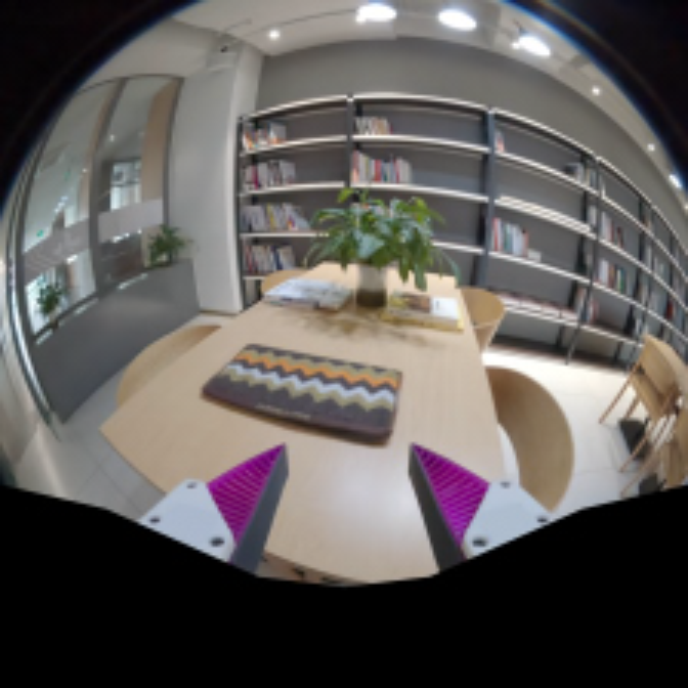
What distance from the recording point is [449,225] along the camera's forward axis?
195.8 cm

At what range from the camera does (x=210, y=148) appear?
5.798ft

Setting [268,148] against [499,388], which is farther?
[268,148]

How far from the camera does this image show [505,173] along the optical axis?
1.54 meters

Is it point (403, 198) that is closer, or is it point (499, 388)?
point (499, 388)

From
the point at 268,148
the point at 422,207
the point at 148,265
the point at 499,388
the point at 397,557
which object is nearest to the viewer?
the point at 397,557

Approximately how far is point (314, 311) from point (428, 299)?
0.34 meters

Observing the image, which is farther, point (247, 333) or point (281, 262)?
point (281, 262)

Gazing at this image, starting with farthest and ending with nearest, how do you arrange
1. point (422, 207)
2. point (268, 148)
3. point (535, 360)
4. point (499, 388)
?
point (535, 360) → point (268, 148) → point (422, 207) → point (499, 388)

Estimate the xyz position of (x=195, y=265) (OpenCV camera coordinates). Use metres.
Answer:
(-1.561, -0.809, 2.410)

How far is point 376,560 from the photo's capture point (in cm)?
21.1

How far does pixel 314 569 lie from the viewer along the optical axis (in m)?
0.20

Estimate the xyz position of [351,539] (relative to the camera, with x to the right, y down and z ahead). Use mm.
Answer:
(8, 215, 236)

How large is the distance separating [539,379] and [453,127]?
84.66 inches

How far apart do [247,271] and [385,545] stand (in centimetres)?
261.7

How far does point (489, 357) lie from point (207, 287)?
2745 mm

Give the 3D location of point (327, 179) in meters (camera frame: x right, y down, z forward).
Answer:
(-0.153, -1.420, 2.024)

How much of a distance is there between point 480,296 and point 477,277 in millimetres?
1012

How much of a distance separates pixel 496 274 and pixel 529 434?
77.20 inches

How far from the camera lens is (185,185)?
6.590 feet

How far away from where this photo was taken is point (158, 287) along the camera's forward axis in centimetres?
202.7

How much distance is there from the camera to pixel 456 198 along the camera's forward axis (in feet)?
5.98

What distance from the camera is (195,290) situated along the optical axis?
8.202 feet
